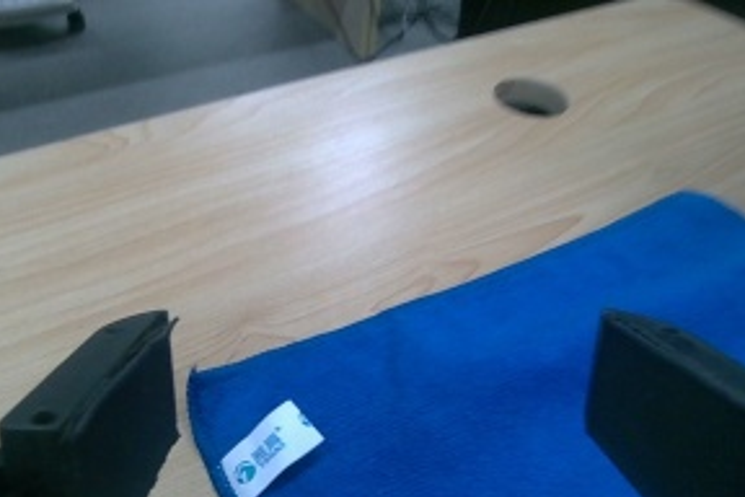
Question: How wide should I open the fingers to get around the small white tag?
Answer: 1.6 cm

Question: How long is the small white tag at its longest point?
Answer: 3.4 cm

